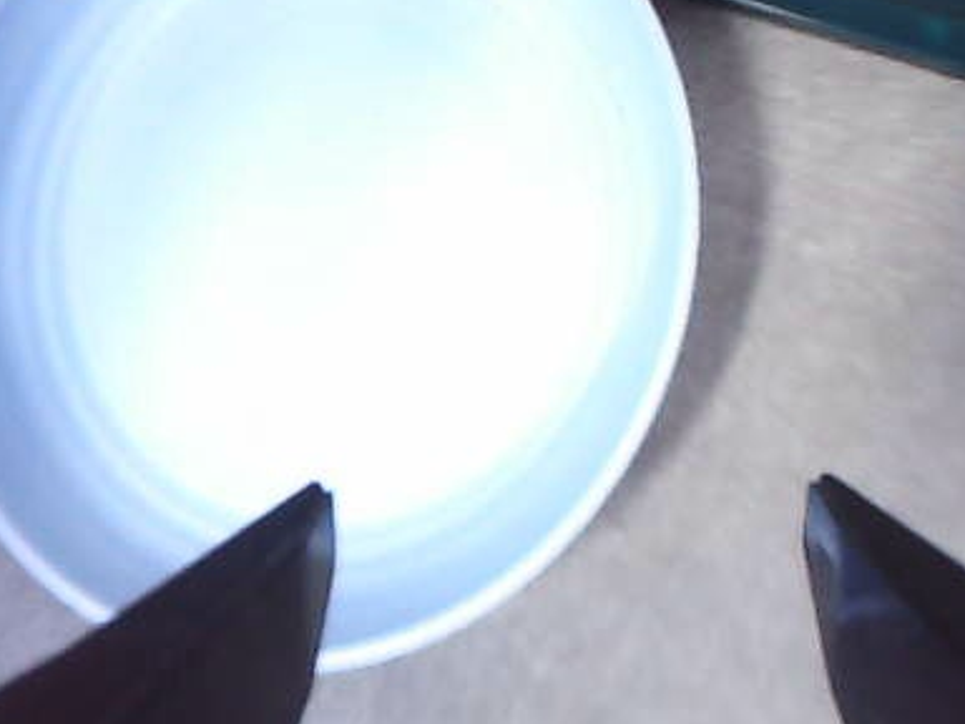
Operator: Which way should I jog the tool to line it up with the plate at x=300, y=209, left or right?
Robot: left
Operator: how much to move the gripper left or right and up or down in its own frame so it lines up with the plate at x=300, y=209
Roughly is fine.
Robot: left 68 millimetres, then down 24 millimetres
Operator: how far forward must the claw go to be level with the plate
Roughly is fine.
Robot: about 167 millimetres
